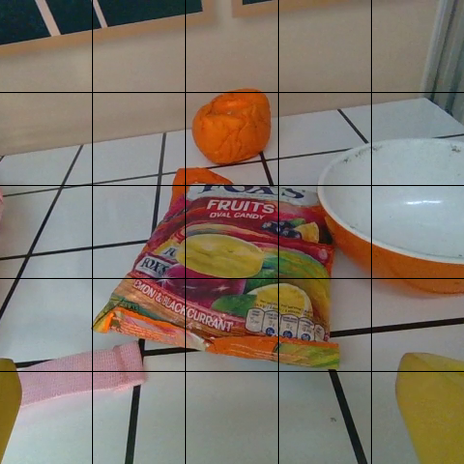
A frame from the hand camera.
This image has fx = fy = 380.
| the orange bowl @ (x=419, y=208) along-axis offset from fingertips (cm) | 15.3 |
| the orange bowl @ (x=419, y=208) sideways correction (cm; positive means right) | 13.7 |
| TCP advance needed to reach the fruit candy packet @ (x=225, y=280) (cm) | 10.6 |
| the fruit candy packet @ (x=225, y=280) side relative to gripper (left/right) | right |
